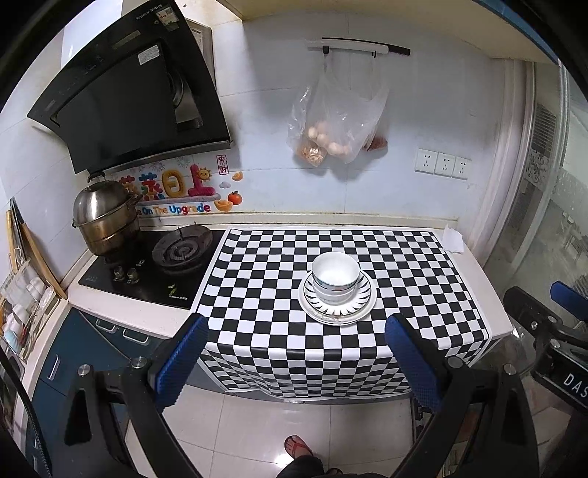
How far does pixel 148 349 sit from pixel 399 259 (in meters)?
0.918

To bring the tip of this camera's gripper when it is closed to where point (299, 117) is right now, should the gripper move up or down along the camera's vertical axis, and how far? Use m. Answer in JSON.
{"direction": "up", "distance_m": 0.408}

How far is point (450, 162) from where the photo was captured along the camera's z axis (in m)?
0.654

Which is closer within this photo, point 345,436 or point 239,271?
point 239,271

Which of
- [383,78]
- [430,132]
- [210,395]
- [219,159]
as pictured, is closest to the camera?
[383,78]

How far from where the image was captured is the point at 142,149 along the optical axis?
639 millimetres

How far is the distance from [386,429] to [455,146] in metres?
1.313

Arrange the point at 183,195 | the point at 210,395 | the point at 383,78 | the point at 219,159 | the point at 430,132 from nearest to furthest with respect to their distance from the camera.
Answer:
the point at 383,78, the point at 430,132, the point at 219,159, the point at 183,195, the point at 210,395

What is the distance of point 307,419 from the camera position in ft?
2.928

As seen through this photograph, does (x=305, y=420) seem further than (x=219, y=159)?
Yes

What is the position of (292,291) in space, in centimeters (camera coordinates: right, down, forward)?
(-0.3, 11.9, 62.3)

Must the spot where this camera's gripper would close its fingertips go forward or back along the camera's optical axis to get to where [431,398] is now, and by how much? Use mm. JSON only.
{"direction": "back", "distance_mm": 71}

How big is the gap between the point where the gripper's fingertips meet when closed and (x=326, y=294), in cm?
38.7

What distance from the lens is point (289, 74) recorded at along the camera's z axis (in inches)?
21.59

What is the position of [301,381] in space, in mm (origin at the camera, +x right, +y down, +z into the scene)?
(23, 372, 551)

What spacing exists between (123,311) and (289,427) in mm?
923

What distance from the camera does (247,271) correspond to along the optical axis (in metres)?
0.694

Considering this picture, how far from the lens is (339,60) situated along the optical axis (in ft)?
1.595

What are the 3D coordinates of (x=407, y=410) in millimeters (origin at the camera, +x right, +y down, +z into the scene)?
(609, 858, 848)

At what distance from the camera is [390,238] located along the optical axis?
2.608 feet

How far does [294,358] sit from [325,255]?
0.263m

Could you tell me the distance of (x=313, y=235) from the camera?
0.828 meters

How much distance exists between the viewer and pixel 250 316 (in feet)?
1.842

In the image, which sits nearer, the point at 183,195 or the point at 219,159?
the point at 219,159

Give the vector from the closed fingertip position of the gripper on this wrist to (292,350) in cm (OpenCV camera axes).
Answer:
(-0.2, 19.9, 34.7)

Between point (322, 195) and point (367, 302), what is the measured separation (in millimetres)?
459

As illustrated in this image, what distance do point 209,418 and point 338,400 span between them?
0.690 meters
